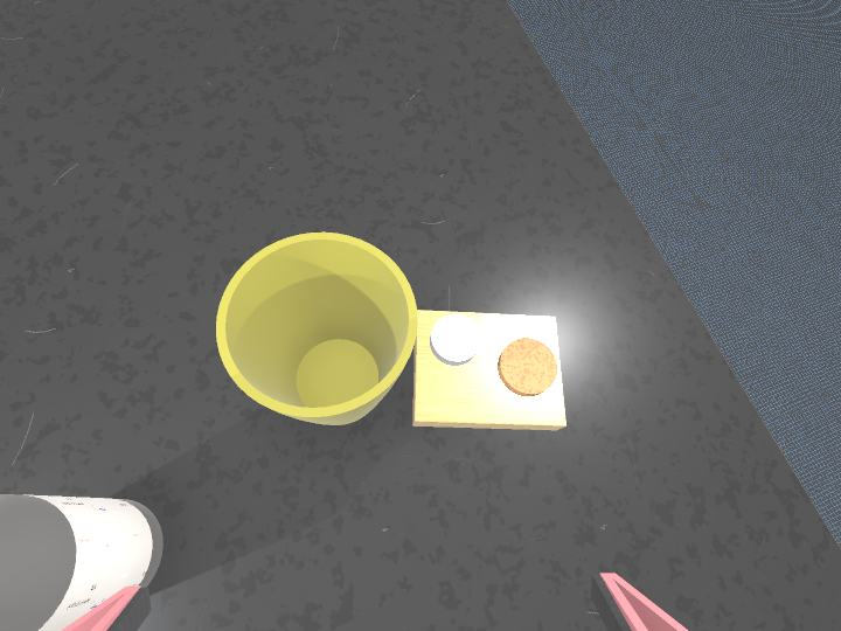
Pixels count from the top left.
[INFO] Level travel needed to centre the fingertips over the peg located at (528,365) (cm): 14.3 cm
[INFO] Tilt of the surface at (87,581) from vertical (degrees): 0 degrees
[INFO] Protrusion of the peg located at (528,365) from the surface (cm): 0.8 cm
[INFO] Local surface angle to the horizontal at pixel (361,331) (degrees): 81 degrees
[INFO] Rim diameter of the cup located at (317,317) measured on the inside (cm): 8.4 cm
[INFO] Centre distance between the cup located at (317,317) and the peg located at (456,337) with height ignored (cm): 8.2 cm
